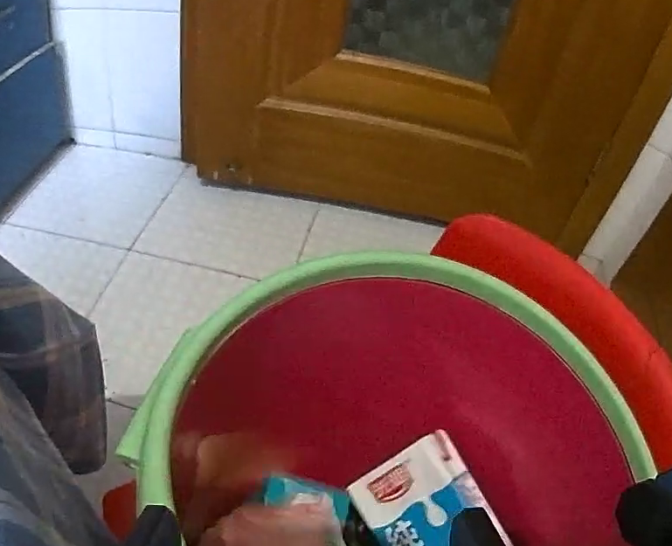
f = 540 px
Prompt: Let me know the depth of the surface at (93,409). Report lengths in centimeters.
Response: 42.9 cm

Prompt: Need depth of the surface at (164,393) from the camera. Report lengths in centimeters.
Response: 19.1 cm

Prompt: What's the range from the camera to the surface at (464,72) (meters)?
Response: 0.857 m

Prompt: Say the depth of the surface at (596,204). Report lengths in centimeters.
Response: 97.0 cm

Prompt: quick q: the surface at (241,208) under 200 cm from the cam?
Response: yep

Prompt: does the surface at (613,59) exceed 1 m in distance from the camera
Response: nope

